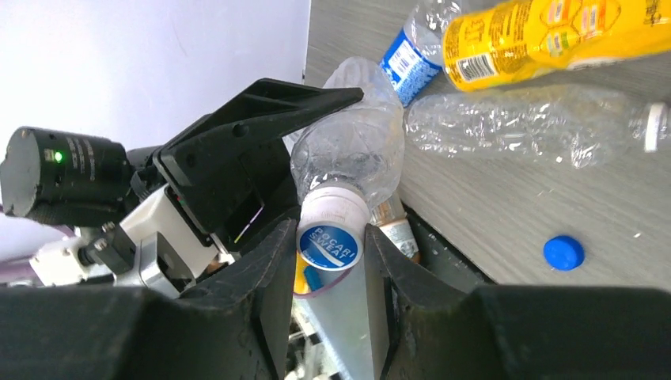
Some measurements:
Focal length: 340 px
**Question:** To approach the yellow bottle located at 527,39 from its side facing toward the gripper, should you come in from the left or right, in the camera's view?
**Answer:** left

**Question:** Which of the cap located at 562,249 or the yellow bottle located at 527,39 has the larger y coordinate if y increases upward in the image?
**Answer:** the yellow bottle

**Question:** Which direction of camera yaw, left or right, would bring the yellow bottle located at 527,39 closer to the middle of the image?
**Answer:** right

